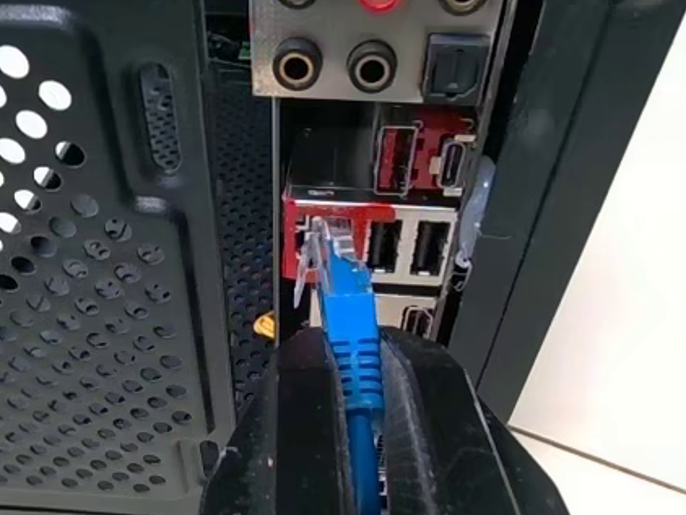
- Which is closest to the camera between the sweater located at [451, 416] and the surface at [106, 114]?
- I can't see the sweater here.
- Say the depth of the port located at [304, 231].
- Approximately 125 millimeters.
